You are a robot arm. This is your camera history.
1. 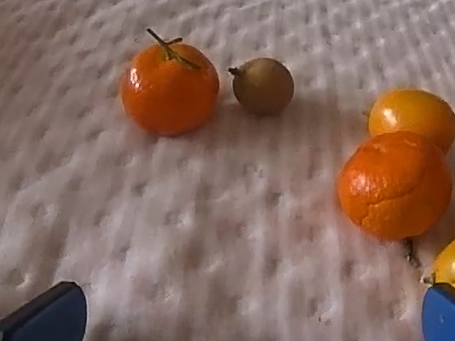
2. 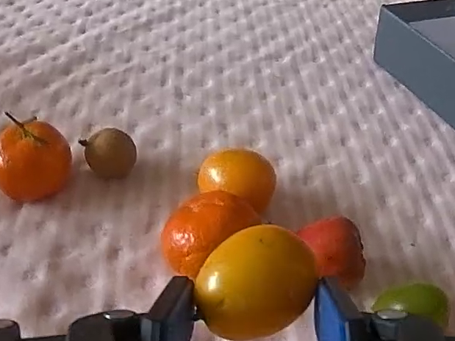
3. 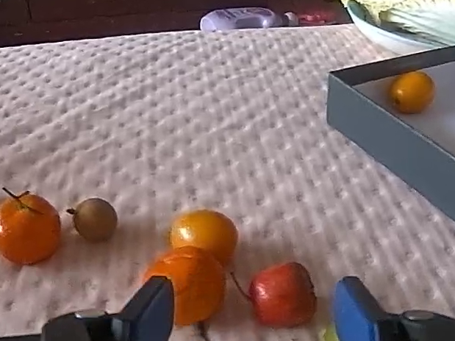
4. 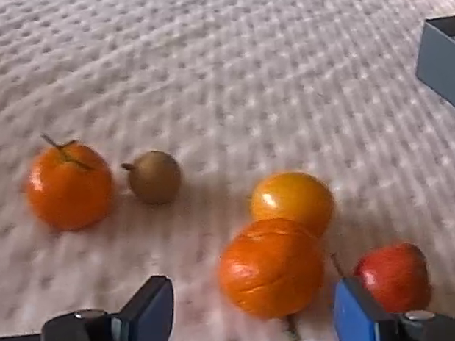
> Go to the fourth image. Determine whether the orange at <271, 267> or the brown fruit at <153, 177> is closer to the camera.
The orange.
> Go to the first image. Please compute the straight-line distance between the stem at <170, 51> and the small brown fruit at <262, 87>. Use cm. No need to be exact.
4 cm.
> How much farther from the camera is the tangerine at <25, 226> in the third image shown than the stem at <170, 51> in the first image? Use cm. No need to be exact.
6 cm.
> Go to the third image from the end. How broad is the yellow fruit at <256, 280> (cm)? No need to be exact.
4 cm.
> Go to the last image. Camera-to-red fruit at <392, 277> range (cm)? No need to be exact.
19 cm.
